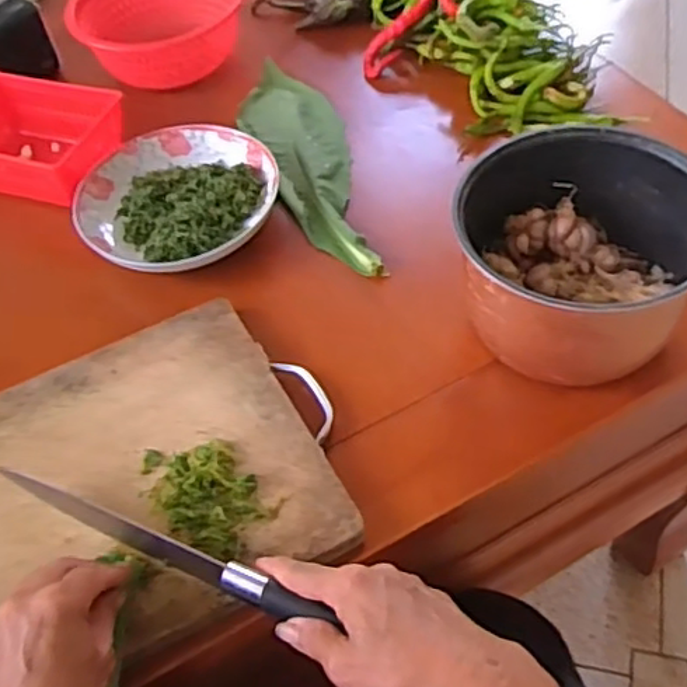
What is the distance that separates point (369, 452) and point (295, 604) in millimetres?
144

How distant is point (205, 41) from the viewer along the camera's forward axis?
0.84 m

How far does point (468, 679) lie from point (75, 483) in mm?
297

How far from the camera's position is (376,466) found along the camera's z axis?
0.53 m

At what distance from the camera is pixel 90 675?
38.0 centimetres

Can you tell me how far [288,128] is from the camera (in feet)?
2.53

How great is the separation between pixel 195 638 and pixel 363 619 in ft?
0.45

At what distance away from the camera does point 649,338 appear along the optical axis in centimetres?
53.6

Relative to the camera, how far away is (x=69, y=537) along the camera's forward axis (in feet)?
1.63

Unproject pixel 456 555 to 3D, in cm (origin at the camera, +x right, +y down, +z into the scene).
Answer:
(9.6, 18.1, 66.2)

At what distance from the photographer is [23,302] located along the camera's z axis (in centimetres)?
71.0

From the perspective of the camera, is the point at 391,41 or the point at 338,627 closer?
the point at 338,627

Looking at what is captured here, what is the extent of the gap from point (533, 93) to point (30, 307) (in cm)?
49.4

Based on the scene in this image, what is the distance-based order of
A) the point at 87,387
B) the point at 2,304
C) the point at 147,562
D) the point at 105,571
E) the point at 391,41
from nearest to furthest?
the point at 105,571, the point at 147,562, the point at 87,387, the point at 2,304, the point at 391,41

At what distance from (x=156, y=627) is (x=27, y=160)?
50.3cm

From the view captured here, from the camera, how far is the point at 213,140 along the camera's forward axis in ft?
2.40

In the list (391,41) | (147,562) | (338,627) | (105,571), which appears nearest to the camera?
(338,627)

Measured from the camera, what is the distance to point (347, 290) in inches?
25.51

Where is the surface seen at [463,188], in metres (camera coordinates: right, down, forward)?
(0.081, -0.103, 0.544)

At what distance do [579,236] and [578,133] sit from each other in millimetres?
72

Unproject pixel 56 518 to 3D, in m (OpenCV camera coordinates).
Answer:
(-0.182, 0.112, 0.497)

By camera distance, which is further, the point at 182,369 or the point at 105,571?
the point at 182,369

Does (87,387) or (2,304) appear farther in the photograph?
(2,304)
